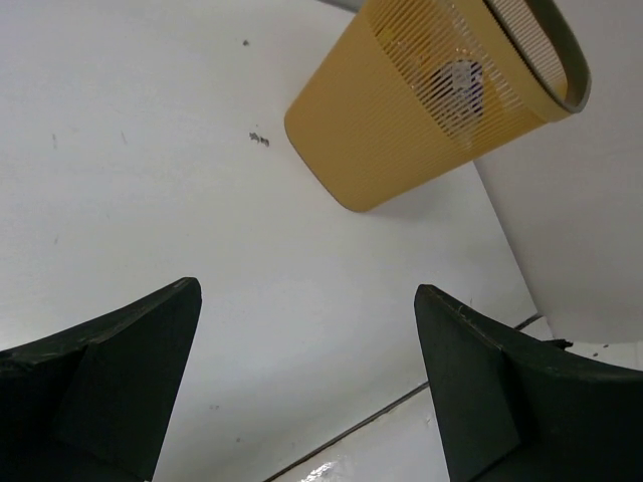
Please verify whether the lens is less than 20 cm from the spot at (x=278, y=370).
No
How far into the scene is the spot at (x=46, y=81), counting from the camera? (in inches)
I'd estimate 15.4 in.
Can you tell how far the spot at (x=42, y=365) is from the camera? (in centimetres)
Roughly 6.7 cm.
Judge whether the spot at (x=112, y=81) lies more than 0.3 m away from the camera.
Yes
